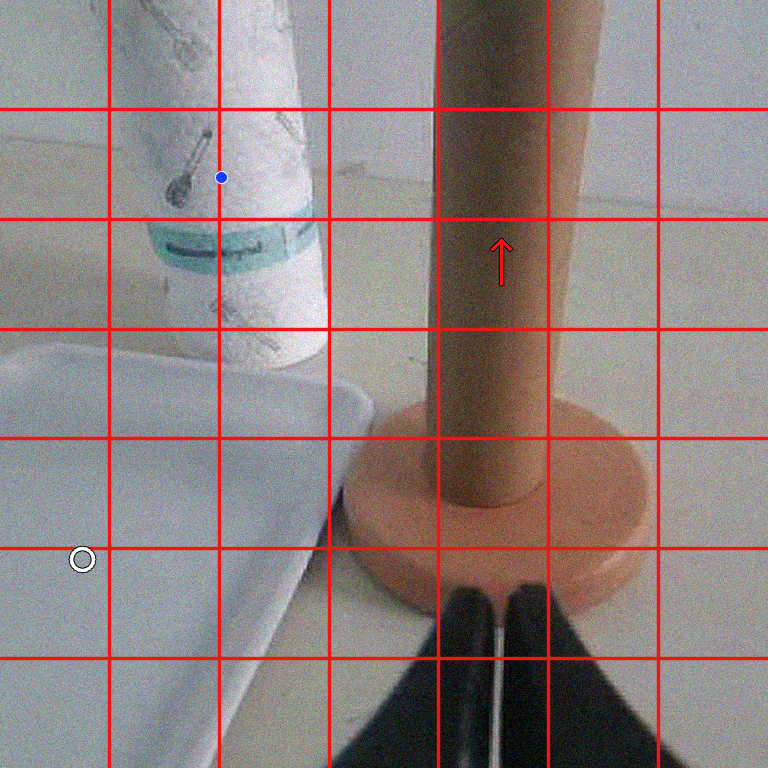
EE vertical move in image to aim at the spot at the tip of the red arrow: Up
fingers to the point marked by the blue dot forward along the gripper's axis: 0.317 m
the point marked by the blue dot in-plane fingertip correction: 0.122 m left, 0.025 m up
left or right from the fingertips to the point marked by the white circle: Left
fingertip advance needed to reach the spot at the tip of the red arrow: 0.198 m
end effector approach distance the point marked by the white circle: 0.216 m
